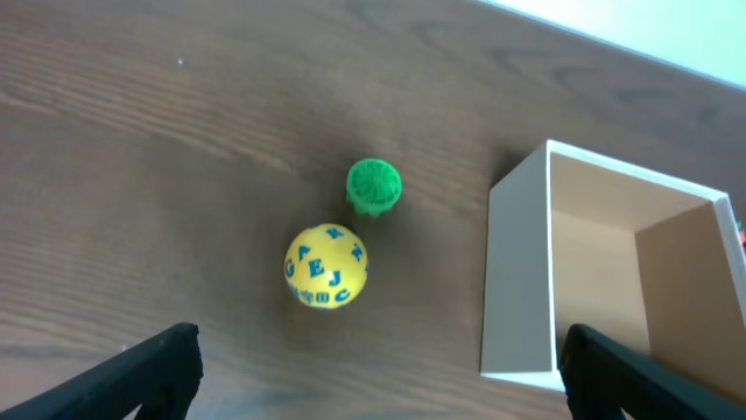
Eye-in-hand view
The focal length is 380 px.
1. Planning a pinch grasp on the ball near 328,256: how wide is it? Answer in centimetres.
Approximately 6.1 centimetres.
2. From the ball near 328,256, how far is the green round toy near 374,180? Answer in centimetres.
Approximately 10.5 centimetres.
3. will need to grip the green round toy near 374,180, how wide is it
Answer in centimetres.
Approximately 5.1 centimetres.
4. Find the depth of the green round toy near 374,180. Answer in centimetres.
Approximately 35.0 centimetres.
